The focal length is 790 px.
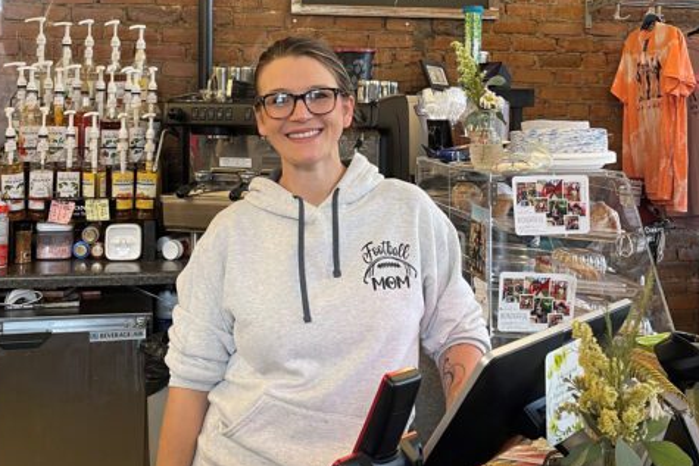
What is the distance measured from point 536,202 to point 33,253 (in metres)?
1.98

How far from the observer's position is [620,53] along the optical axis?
4051 mm

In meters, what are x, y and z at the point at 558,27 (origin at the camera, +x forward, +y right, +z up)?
(3.98, 1.05, 1.03)

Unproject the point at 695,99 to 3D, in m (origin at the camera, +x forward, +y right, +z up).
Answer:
(3.76, 1.63, 0.63)

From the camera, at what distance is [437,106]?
110 inches

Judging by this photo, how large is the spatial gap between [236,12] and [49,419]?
6.55ft

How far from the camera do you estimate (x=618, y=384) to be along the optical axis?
3.06 feet

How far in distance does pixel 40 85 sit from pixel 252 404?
221 centimetres

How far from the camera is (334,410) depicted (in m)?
1.38

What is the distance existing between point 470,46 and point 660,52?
1212 mm

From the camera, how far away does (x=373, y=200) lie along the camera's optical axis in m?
1.53

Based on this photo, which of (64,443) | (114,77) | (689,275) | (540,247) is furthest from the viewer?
(689,275)

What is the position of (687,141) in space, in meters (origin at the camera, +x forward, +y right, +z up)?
(3.76, 1.60, 0.43)

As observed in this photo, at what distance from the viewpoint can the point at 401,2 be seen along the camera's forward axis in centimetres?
378

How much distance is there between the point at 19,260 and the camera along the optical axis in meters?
2.93

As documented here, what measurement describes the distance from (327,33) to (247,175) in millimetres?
1030

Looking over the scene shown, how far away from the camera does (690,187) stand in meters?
3.81

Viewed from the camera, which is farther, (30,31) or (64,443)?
(30,31)

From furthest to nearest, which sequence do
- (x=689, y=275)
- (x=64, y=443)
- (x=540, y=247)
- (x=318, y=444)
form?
(x=689, y=275)
(x=64, y=443)
(x=540, y=247)
(x=318, y=444)

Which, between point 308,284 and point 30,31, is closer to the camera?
point 308,284

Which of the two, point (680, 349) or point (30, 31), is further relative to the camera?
point (30, 31)

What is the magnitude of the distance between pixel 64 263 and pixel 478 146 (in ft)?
5.60

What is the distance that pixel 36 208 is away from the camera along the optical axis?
2956 millimetres
